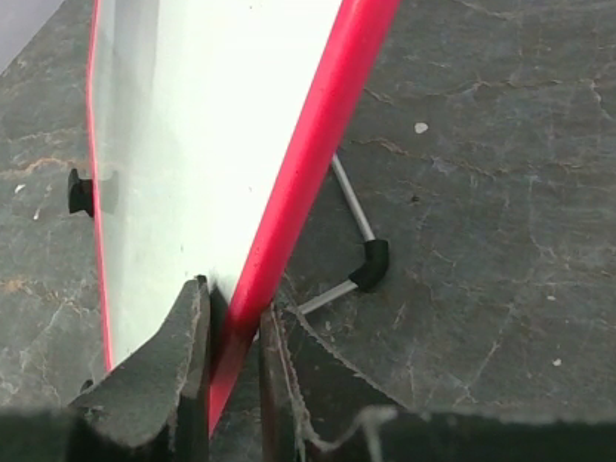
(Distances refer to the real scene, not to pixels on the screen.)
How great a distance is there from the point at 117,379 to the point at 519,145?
0.25m

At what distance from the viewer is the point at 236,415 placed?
295mm

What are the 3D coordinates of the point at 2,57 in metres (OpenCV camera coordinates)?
(-0.340, -0.193, 0.677)

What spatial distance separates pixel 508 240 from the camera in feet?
0.91

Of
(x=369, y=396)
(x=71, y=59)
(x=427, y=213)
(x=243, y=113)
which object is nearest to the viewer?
(x=369, y=396)

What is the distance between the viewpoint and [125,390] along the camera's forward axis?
8.4cm

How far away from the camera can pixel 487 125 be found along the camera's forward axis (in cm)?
31.2

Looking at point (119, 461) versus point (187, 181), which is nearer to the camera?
point (119, 461)

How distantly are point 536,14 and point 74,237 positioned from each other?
30.7 cm

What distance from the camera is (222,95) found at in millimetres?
141

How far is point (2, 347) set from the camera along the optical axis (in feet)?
1.30

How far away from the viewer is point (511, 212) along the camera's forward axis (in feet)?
0.93

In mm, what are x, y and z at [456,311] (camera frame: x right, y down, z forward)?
(60, 33, 272)

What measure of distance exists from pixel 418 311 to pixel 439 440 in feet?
0.82

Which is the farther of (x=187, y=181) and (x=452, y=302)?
(x=452, y=302)

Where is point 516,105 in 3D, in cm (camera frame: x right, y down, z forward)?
(9.7, -5.9, 31.0)

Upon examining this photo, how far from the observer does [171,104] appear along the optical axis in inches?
7.46

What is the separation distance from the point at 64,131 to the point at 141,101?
0.968ft

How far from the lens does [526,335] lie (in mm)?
255

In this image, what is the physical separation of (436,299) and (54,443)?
253mm

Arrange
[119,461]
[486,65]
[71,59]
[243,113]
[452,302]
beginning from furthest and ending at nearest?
[71,59] → [486,65] → [452,302] → [243,113] → [119,461]

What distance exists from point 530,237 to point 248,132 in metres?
0.18
